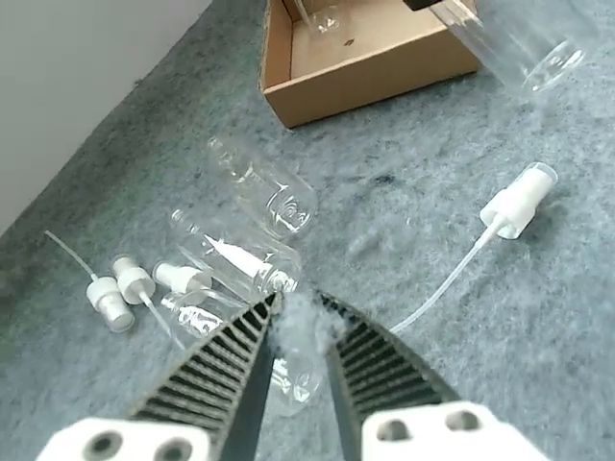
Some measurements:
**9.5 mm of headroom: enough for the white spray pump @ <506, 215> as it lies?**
no

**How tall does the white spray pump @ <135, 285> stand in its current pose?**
20 mm

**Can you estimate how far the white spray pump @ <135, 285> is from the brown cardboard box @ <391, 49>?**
238 mm

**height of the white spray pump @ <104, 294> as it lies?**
20 mm

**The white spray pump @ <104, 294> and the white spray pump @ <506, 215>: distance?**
270 mm

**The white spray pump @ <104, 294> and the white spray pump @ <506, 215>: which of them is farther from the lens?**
the white spray pump @ <104, 294>

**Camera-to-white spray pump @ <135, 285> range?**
309 mm

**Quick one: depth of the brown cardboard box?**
285 mm

